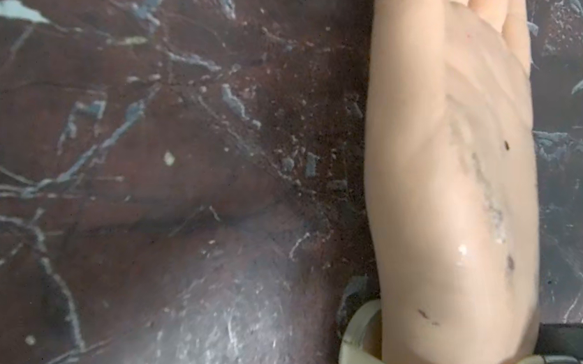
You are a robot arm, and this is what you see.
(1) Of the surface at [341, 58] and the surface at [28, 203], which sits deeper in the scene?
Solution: surface at [341, 58]
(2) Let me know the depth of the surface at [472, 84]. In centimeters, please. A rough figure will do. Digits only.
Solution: 13
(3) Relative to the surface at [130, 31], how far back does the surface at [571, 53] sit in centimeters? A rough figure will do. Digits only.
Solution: 10
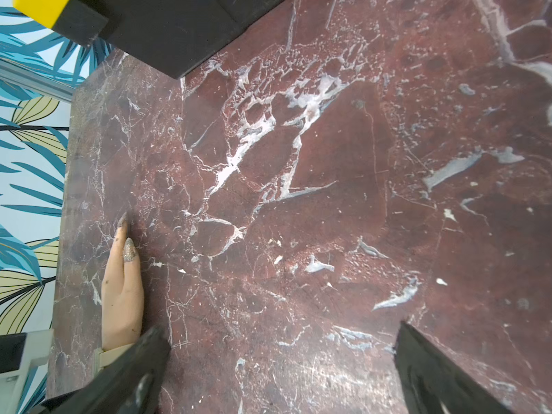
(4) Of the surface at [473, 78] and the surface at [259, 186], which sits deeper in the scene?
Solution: surface at [259, 186]
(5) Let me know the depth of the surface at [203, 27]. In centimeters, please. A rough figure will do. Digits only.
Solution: 25
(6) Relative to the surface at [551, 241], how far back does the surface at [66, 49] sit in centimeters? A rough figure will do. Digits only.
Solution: 39
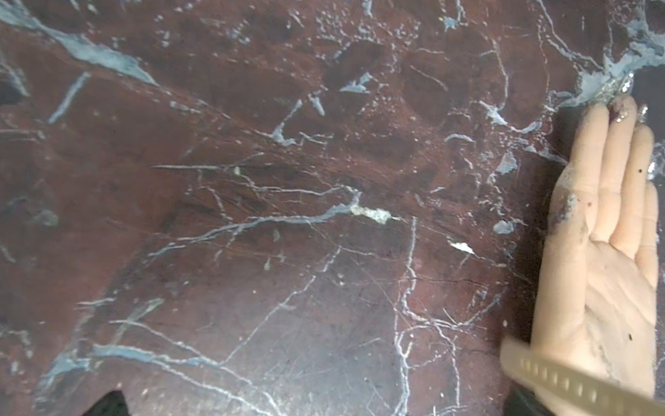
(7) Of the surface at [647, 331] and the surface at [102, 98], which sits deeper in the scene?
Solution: surface at [647, 331]
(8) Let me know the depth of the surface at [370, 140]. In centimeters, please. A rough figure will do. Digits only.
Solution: 18
